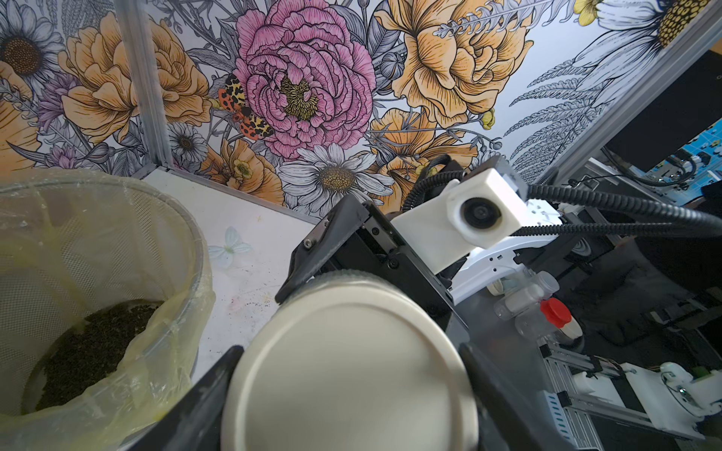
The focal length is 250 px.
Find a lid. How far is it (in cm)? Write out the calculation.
Location: (349, 376)
Endpoints: (240, 361), (461, 361)
Span in the image = 461 - 240 = 221 px
True span: about 6.9 cm
Depth = focal length * true span / span in the image = 250 * 6.9 / 221 = 7.8 cm
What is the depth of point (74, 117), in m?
0.509
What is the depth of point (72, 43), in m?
0.466
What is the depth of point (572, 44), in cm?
48.8
